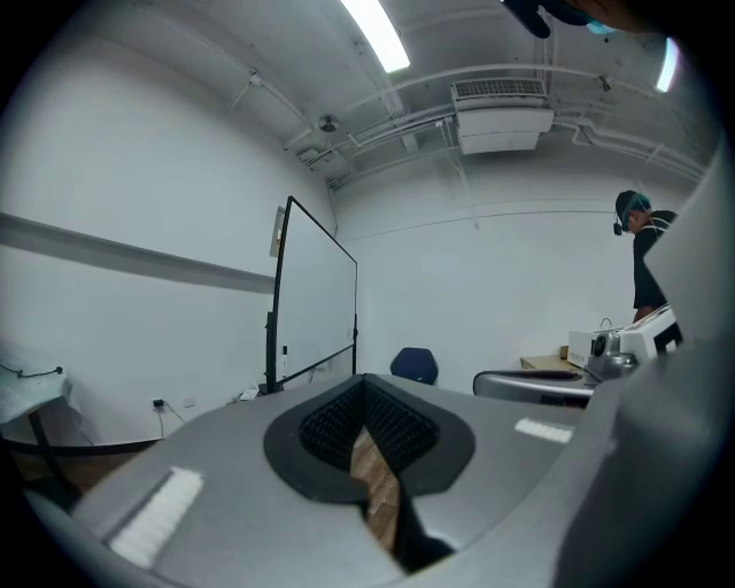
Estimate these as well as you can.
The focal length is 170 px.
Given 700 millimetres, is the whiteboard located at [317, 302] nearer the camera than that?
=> no
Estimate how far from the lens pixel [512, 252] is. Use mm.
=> 1388 millimetres.
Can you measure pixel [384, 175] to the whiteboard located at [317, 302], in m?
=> The distance is about 2.072 metres.
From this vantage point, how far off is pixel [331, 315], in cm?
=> Looks like 124.1 centimetres.
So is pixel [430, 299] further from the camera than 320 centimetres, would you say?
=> no
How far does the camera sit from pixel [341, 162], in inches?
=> Roughly 76.3 inches from the viewpoint.
